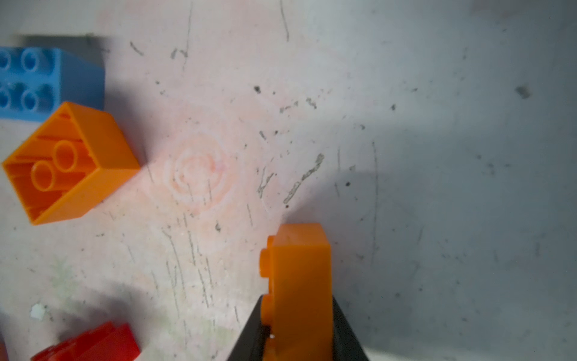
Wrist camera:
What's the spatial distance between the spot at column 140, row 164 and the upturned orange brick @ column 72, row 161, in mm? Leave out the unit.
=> 26
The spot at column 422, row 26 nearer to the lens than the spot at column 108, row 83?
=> yes
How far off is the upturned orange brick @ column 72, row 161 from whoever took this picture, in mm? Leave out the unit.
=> 97
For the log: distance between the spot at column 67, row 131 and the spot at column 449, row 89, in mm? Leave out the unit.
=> 172
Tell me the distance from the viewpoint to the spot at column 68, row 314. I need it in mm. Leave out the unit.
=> 126
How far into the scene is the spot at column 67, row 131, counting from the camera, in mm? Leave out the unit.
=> 96
